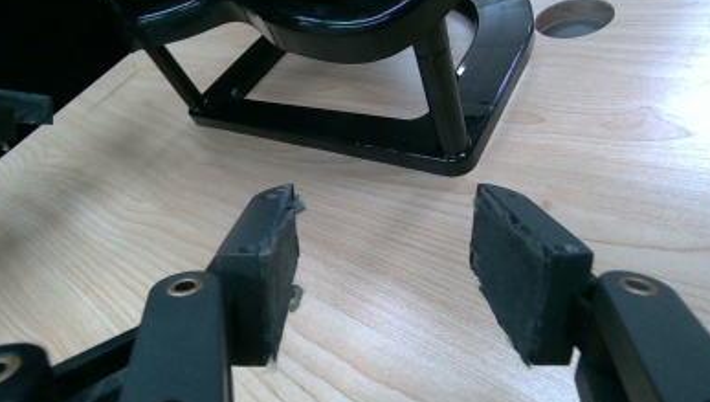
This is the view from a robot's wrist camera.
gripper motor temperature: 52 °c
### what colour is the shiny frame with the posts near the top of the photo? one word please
black

### how far away is pixel [501, 294] from the counter located at [575, 17]
Reply in plain English.
About 28.3 centimetres.

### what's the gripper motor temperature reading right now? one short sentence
the gripper motor is at 52 °c.

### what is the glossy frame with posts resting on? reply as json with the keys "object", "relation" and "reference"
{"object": "glossy frame with posts", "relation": "on", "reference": "wood-grain tabletop"}

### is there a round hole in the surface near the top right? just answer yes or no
yes

### Give me the range from the camera to the counter located at [575, 17]. Reply in plain English.
About 28.9 centimetres from the camera.

